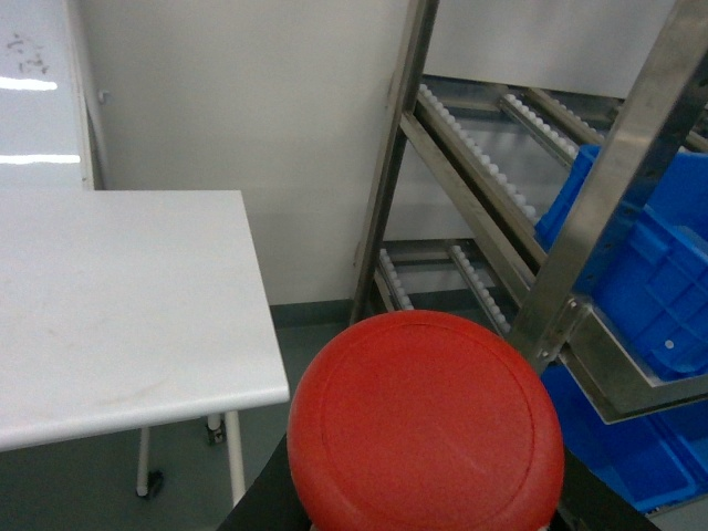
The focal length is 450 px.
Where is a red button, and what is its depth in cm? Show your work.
Pixel: (427, 422)
Edges: (289, 420), (558, 420)
Apparent size = 558 - 289 = 269 px
True size ~ 3.9 cm
Depth = focal length * true size / apparent size = 450 * 3.9 / 269 = 6.5 cm
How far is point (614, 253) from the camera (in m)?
0.58
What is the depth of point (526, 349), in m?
0.68
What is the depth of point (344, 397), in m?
0.06
